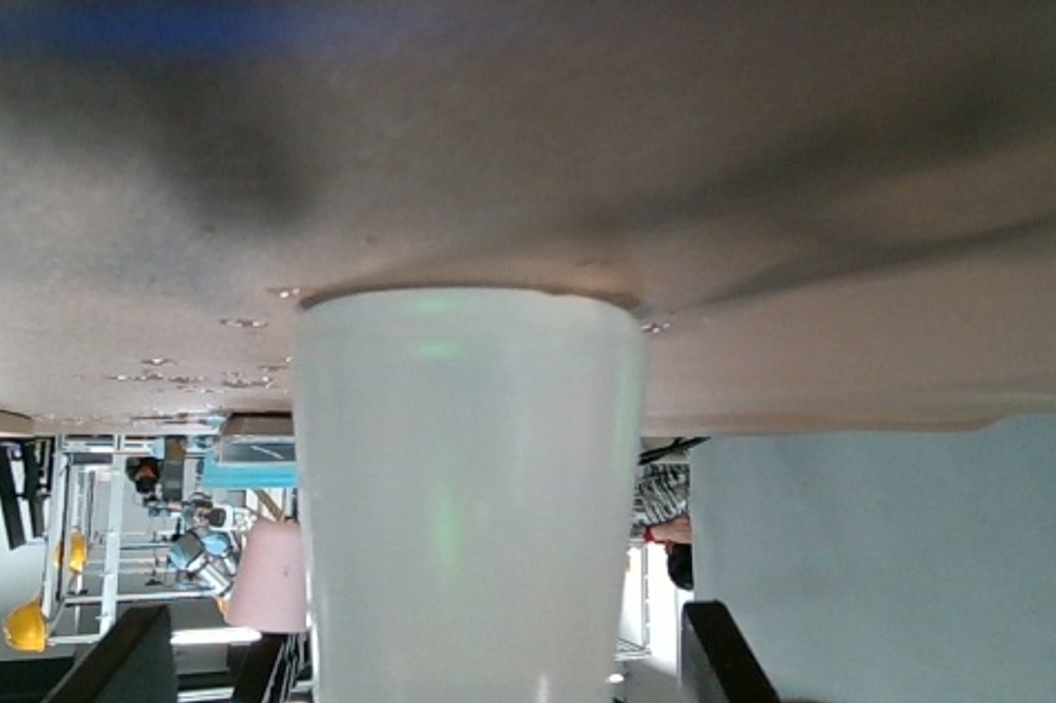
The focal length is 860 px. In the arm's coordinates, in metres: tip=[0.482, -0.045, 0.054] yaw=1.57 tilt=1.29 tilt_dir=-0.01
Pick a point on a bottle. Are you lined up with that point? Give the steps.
Bottle: at (466, 517)
Where the gripper would land if lowered straight down: (438, 315)
Error right in the image: about 0.007 m
Error up in the image: about 0.024 m, after correcting for the viewing angle (in raw pixels, the point is below the landing spot)
Image right, in the arm's axes = (cos(yaw), sin(yaw)) = (cos(1.57), sin(1.57)) = (0.001, 1.000)
Image up, in the arm's axes = (-sin(yaw), cos(yaw)) = (-1.000, 0.001)
Move = error right * image right + error up * image up = 0.007 * (0.001, 1.000) + 0.024 * (-1.000, 0.001) = (-0.024, 0.007) m
New position = tip + move = (0.482, -0.045) + (-0.024, 0.007) = (0.458, -0.038) m
Length of the move = sqrt((-0.024)^2 + 0.007^2) = 0.025 m
Lined up (within 0.02 m)? 0.025 >= 0.02, so no
